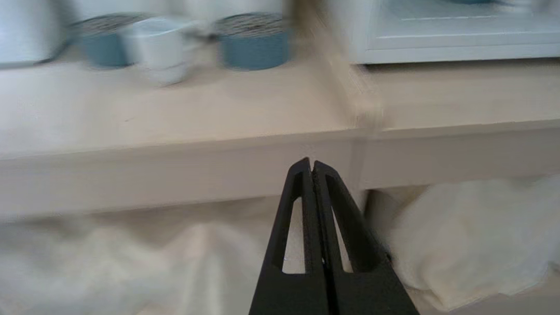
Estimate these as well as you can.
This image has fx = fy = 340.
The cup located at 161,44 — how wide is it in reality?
approximately 3.7 inches
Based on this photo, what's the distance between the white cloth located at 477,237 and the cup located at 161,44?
approximately 27.8 inches
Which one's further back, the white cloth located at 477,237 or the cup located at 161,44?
the white cloth
